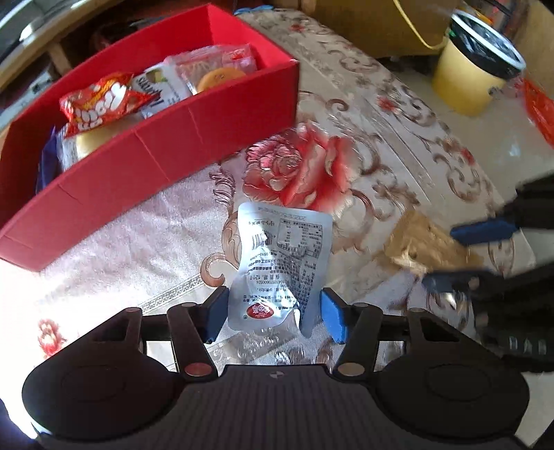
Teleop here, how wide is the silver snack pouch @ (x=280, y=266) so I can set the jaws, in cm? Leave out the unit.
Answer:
5.2
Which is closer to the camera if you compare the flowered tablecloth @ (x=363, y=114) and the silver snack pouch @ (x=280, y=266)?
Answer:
silver snack pouch
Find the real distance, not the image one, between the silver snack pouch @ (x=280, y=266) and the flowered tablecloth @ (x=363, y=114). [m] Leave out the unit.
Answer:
0.167
